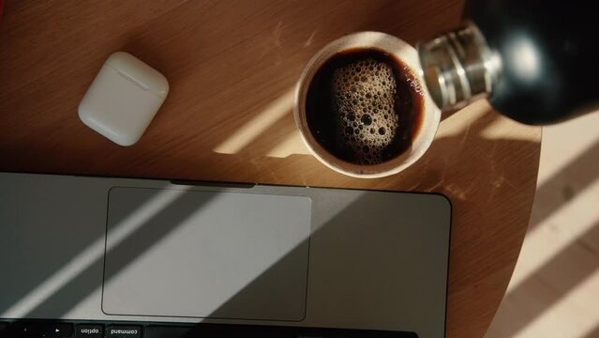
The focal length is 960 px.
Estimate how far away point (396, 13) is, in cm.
59.9
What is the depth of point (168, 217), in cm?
59.6
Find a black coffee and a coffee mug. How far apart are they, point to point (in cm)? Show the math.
Black coffee: pixel (364, 106), depth ≈ 59.3 cm
Coffee mug: pixel (365, 122), depth ≈ 59.3 cm
Offset in the image plane ≈ 1.0 cm
Depth offset = 59.3 - 59.3 = 0.0 cm
Distance = √(offset in the image plane² + depth offset²) = √(1.0² + 0.0²) = 1.0 cm
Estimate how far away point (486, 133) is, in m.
0.606
